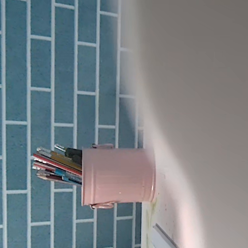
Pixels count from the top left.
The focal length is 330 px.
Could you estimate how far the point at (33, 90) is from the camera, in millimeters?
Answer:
Roughly 706 millimeters
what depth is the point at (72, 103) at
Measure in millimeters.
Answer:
Roughly 716 millimeters
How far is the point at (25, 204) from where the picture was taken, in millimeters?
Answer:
Roughly 711 millimeters
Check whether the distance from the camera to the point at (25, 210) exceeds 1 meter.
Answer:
No
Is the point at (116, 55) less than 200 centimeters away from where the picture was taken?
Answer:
Yes
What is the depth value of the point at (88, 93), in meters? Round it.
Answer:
Roughly 0.72 meters
